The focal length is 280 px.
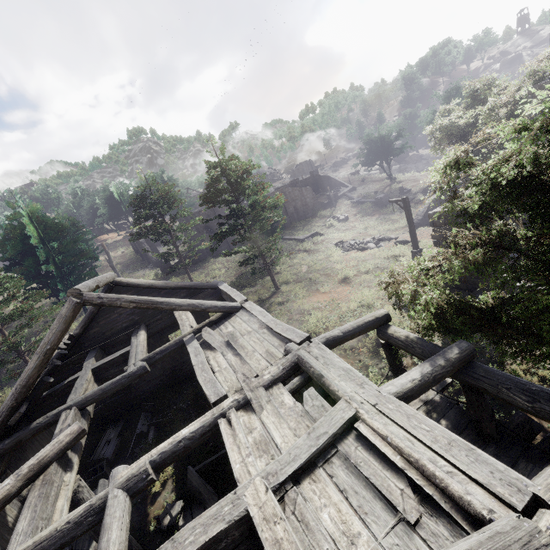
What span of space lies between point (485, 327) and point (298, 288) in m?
14.2

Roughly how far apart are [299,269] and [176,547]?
20795mm

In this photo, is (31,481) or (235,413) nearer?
(235,413)

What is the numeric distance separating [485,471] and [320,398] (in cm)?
266

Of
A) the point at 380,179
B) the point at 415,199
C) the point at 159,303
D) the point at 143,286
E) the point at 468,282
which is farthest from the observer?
the point at 380,179

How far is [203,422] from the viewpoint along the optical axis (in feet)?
18.9

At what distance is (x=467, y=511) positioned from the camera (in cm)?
313

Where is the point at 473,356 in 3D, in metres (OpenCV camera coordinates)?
(4.05, 1.66, 5.62)

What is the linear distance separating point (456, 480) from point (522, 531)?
0.78 metres

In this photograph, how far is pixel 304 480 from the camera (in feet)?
13.7

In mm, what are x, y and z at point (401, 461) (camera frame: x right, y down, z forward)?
(1762, 2586, 3822)

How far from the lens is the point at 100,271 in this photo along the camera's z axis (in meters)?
45.5

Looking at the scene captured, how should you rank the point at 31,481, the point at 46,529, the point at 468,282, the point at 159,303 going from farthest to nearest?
the point at 468,282, the point at 159,303, the point at 31,481, the point at 46,529

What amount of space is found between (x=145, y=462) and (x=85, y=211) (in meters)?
81.3

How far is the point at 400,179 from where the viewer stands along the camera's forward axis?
46281 millimetres

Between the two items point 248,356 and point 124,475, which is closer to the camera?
point 124,475

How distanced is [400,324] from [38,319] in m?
20.3

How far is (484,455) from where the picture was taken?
348 cm

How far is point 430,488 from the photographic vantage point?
3.45m

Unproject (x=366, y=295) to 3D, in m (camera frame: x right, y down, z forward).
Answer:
(5.28, 1.16, 15.86)

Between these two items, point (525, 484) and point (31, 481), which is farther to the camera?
point (31, 481)

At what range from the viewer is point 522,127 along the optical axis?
4465 mm

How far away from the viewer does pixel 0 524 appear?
7449 mm
